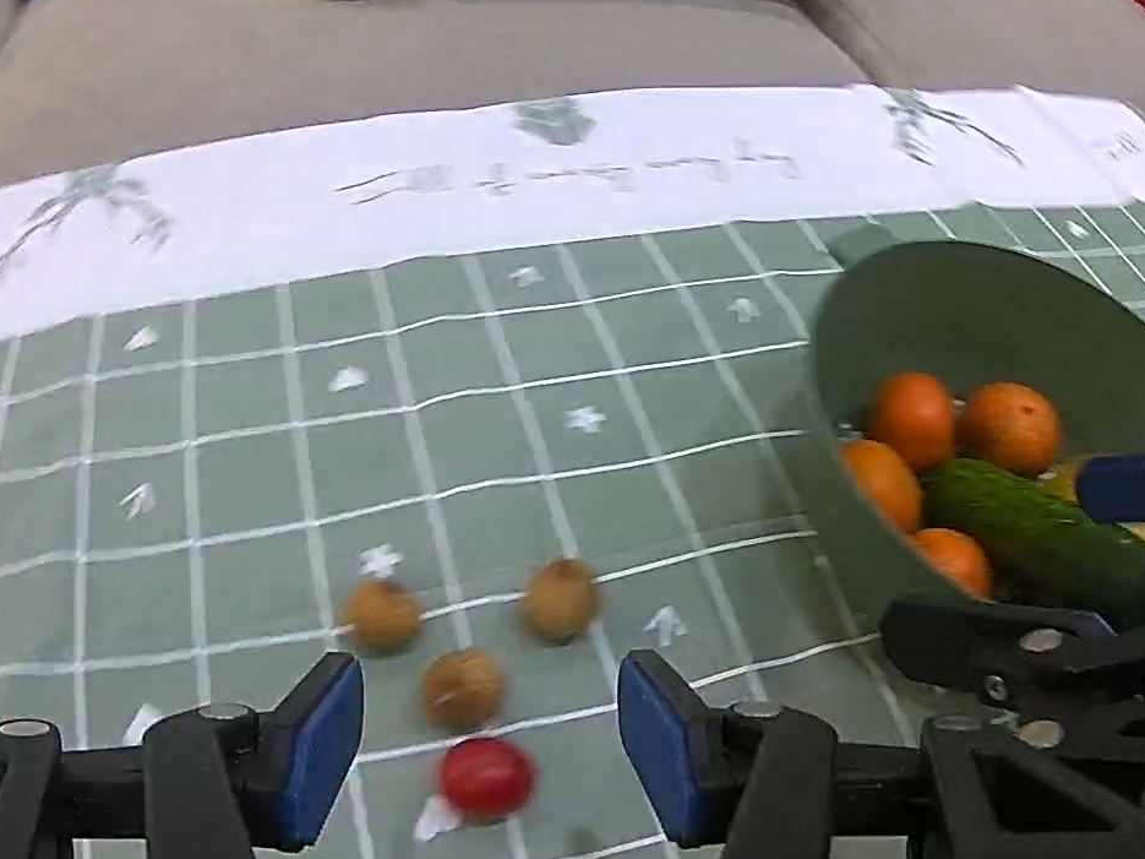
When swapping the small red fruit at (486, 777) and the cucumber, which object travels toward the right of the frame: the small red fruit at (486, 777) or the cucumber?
the small red fruit
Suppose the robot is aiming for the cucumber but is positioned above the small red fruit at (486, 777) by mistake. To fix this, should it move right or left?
right
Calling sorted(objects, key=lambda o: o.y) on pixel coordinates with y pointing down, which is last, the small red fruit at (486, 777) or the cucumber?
the small red fruit
